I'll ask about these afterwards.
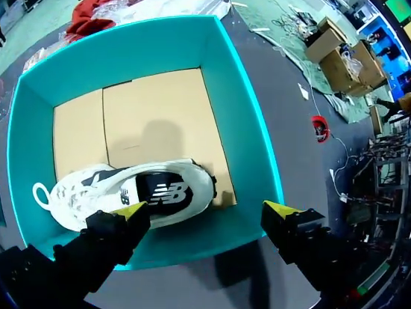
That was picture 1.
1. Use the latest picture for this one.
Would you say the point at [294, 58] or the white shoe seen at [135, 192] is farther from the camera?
Looks like the point at [294, 58].
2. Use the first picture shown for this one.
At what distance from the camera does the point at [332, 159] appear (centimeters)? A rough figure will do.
132 cm or so.
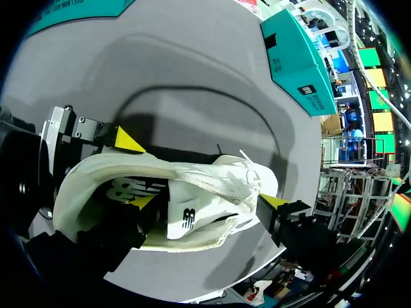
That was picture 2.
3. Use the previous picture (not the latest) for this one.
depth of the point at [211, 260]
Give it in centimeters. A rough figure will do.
Around 26 cm.
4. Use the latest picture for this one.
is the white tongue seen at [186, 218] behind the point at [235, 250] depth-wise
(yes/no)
no
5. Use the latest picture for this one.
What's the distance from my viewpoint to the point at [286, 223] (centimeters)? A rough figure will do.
It's about 7 cm away.
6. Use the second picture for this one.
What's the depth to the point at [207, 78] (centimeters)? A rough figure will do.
21 cm from the camera.
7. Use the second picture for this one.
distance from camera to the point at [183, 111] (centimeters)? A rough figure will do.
Approximately 19 cm.
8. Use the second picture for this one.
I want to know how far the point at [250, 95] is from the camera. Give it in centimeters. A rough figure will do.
Approximately 26 cm.
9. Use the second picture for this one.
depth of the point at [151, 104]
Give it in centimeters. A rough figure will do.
It's about 17 cm away.
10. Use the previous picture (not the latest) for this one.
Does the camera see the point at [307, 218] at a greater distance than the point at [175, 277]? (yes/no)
no
